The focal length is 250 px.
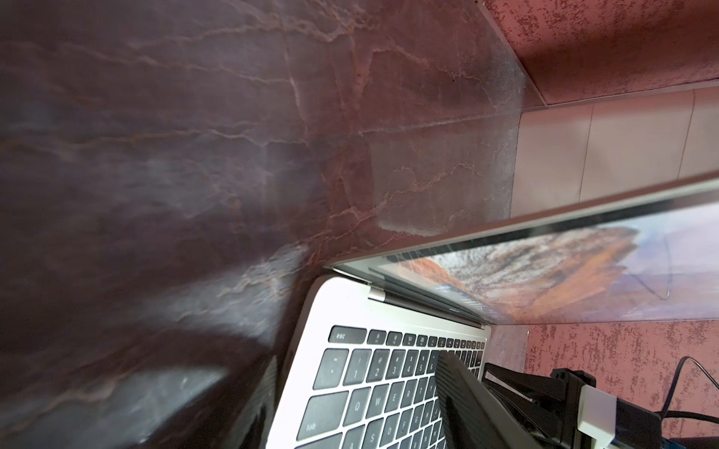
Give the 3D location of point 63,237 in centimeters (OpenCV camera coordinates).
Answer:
(-6.6, 0.3, 5.6)

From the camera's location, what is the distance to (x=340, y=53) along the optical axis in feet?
0.355

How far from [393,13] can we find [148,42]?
0.379 feet

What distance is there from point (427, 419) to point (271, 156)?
199 mm

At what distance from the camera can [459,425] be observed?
0.079 m

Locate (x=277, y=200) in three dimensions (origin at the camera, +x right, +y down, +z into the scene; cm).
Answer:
(-2.9, -0.8, 9.4)

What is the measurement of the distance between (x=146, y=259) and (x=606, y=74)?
677mm

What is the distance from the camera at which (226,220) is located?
0.081m

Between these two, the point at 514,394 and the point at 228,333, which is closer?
the point at 228,333

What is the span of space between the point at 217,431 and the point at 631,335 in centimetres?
94.5

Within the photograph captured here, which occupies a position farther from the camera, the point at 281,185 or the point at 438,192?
the point at 438,192

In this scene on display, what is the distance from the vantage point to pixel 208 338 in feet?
0.266

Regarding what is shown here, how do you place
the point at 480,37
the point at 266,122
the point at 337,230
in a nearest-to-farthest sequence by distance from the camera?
the point at 266,122 < the point at 337,230 < the point at 480,37

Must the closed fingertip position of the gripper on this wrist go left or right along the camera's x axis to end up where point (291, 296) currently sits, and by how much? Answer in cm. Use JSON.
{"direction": "left", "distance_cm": 2.7}

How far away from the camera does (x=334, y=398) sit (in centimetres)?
11.1

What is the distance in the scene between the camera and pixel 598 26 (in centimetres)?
31.5

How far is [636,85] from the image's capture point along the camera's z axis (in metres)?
0.489

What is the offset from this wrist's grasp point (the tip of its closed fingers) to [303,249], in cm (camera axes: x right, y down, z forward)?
(-2.2, -4.0, 0.9)

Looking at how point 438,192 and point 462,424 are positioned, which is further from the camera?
point 438,192

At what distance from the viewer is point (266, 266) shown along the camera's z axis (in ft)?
0.307

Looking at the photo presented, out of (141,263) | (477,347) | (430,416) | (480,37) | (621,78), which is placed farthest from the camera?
(621,78)

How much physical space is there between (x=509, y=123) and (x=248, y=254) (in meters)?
0.356

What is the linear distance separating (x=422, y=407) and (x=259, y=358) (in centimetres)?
13.7

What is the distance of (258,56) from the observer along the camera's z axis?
3.27 inches

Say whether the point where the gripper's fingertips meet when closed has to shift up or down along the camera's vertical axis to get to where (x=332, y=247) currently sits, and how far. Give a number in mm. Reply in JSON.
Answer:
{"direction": "up", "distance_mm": 40}

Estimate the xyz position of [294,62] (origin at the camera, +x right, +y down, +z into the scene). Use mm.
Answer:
(-23, -55, 93)

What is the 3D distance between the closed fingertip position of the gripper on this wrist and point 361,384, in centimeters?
3.6
